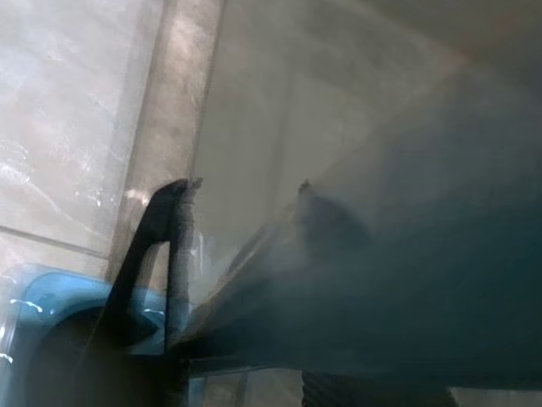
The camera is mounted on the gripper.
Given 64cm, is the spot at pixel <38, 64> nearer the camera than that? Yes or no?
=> yes
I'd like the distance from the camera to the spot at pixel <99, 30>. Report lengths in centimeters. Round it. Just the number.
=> 46
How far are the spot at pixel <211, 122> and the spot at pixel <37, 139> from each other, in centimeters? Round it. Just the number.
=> 15
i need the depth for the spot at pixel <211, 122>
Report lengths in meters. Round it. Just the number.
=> 0.45
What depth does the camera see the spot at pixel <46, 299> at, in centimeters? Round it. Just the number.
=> 24
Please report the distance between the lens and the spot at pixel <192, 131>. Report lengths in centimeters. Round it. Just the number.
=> 43
